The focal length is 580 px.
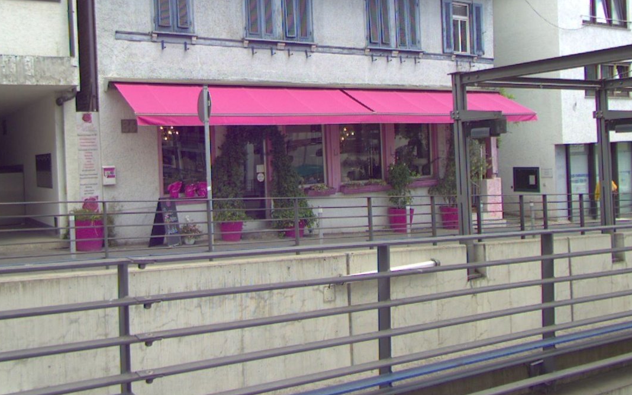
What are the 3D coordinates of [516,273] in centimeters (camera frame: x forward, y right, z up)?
(768, 240, -88)

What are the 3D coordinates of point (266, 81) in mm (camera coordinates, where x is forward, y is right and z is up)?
(13555, -1169, 2620)

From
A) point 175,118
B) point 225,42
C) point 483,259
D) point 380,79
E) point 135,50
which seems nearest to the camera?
point 483,259

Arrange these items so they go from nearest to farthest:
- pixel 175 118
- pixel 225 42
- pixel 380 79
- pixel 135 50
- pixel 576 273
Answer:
pixel 576 273
pixel 175 118
pixel 135 50
pixel 225 42
pixel 380 79

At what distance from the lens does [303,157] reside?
62.3ft

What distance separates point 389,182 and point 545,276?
819 cm

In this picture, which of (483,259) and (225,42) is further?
(225,42)

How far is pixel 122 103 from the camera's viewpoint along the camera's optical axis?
38.2 feet

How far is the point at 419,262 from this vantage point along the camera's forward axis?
6.52 meters

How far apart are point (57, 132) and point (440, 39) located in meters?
11.2

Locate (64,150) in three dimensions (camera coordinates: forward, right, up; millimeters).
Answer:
(10982, -4991, 882)

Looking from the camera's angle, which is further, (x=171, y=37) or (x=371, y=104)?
(x=371, y=104)

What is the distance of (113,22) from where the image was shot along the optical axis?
1149cm

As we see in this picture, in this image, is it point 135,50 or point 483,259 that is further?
point 135,50

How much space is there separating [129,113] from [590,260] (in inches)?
336

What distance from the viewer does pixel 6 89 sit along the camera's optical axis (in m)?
10.7

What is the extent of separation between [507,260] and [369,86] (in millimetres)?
8870

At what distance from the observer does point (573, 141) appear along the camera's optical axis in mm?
21948

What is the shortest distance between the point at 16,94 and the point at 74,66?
1903mm

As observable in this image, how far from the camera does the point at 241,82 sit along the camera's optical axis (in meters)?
13.3

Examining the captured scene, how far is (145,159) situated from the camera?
12069mm

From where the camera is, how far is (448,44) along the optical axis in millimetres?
17576

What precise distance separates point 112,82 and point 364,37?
7.14 m
